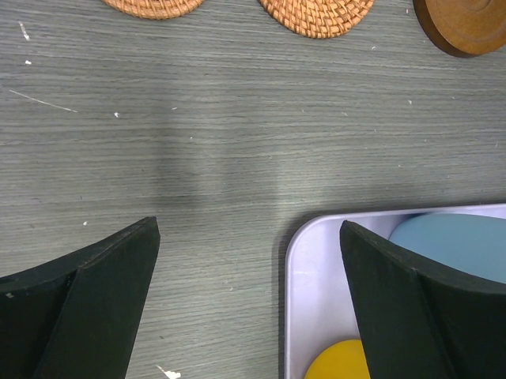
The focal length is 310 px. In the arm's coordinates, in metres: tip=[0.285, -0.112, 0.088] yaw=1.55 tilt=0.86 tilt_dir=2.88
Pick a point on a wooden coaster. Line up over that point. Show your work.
Wooden coaster: at (466, 28)
Where the gripper would land: (221, 209)
Error right in the image ≈ 0.196 m
Error up in the image ≈ 0.145 m
Image right, in the arm's axes = (cos(yaw), sin(yaw)) = (cos(1.55), sin(1.55)) = (0.021, 1.000)
Image up, in the arm's axes = (-sin(yaw), cos(yaw)) = (-1.000, 0.021)
Move = error right · image right + error up · image up = 0.196 · (0.021, 1.000) + 0.145 · (-1.000, 0.021) = (-0.141, 0.199) m
New position = tip + move = (0.285, -0.112) + (-0.141, 0.199) = (0.144, 0.087) m
Length of the move = √((-0.141)² + 0.199²) = 0.244 m
Lined up before moving (within 0.02 m)? 0.244 ≥ 0.02, so no
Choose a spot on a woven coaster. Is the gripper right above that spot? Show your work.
Woven coaster: at (315, 19)
Where the gripper would land: (221, 209)
Error right in the image ≈ 0.064 m
Error up in the image ≈ 0.135 m
Image right, in the arm's axes = (cos(yaw), sin(yaw)) = (cos(1.55), sin(1.55)) = (0.021, 1.000)
Image up, in the arm's axes = (-sin(yaw), cos(yaw)) = (-1.000, 0.021)
Move = error right · image right + error up · image up = 0.064 · (0.021, 1.000) + 0.135 · (-1.000, 0.021) = (-0.134, 0.067) m
New position = tip + move = (0.285, -0.112) + (-0.134, 0.067) = (0.151, -0.045) m
Length of the move = √((-0.134)² + 0.067²) = 0.150 m
Lined up (within 0.02 m)? 0.150 ≥ 0.02, so no
